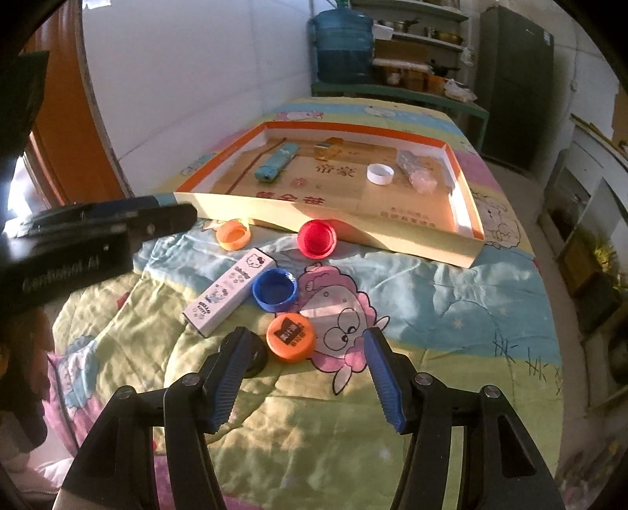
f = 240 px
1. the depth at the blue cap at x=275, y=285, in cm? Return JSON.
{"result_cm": 17.3}
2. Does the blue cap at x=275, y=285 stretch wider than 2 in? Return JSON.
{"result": false}
